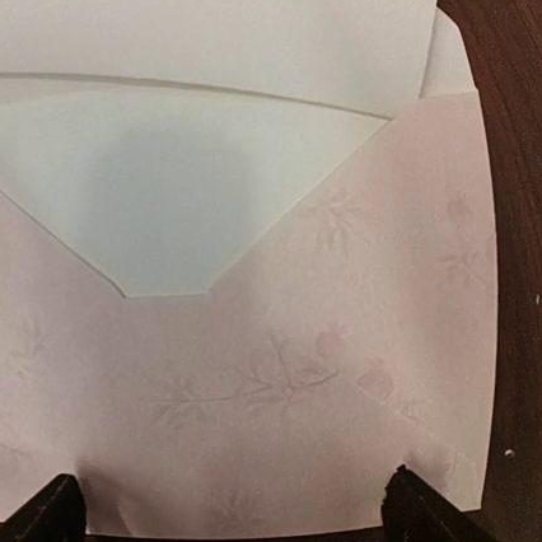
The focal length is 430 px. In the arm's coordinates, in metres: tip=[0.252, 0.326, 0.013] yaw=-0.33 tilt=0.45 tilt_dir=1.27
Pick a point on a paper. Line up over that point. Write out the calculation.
Paper: at (339, 37)
Going straight down, the gripper lands at: (234, 499)
Error right in the picture ≈ 0.028 m
Error up in the picture ≈ 0.110 m
Picture right, in the arm's axes = (cos(yaw), sin(yaw)) = (cos(-0.33), sin(-0.33)) = (0.946, -0.324)
Picture up, in the arm's axes = (-sin(yaw), cos(yaw)) = (0.324, 0.946)
Move = error right · picture right + error up · picture up = 0.028 · (0.946, -0.324) + 0.110 · (0.324, 0.946) = (0.062, 0.095) m
Target = tip + move = (0.252, 0.326) + (0.062, 0.095) = (0.314, 0.421) m
Distance to move = √(0.062² + 0.095²) = 0.113 m
Lined up before the move (within 0.02 m)? 0.113 ≥ 0.02, so no
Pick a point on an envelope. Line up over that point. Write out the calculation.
Envelope: at (197, 299)
Going straight down, the gripper lands at: (234, 499)
Error right in the picture ≈ -0.007 m
Error up in the picture ≈ 0.048 m
Picture right, in the arm's axes = (cos(yaw), sin(yaw)) = (cos(-0.33), sin(-0.33)) = (0.946, -0.324)
Picture up, in the arm's axes = (-sin(yaw), cos(yaw)) = (0.324, 0.946)
Move = error right · picture right + error up · picture up = -0.007 · (0.946, -0.324) + 0.048 · (0.324, 0.946) = (0.009, 0.048) m
Target = tip + move = (0.252, 0.326) + (0.009, 0.048) = (0.261, 0.374) m
Distance to move = √(0.009² + 0.048²) = 0.049 m
Lined up before the move (within 0.02 m)? 0.049 ≥ 0.02, so no
